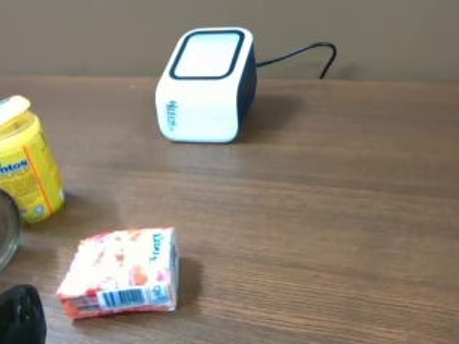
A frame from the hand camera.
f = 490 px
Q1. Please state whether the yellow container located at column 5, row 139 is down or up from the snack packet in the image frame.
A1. Up.

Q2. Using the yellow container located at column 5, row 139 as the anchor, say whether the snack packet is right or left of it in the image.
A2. Right.

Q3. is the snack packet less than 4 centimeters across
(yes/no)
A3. No.

